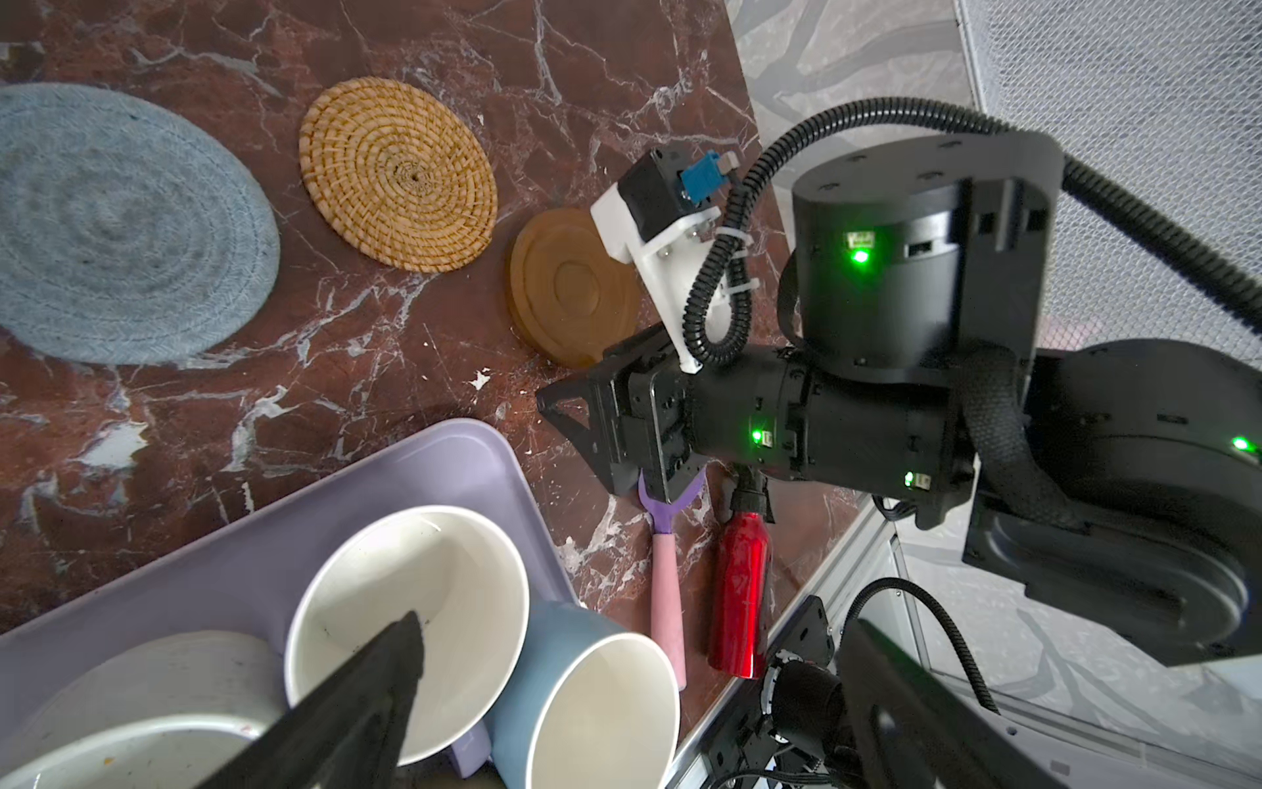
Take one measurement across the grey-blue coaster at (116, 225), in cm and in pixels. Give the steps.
True span: about 10.9 cm
Opposite edges: (140, 98), (140, 364)
Span in pixels = 364 - 98 = 266 px
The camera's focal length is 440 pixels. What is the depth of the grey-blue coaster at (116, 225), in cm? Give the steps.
Distance = focal length * true span / span in pixels = 440 * 10.9 / 266 = 18.0 cm
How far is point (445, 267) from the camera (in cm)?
27.1
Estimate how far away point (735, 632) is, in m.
0.35
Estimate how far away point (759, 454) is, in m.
0.20
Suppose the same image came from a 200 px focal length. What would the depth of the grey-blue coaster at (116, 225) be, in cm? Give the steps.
Distance = focal length * true span / span in pixels = 200 * 10.9 / 266 = 8.2 cm
